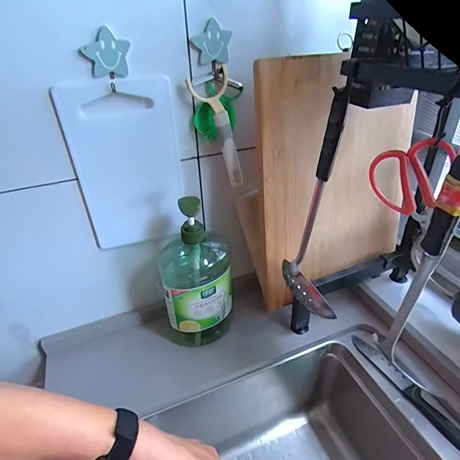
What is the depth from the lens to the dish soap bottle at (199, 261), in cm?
55.2
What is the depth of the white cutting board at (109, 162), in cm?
49.3
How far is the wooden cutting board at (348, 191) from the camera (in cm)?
54.9
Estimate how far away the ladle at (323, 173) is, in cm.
42.6
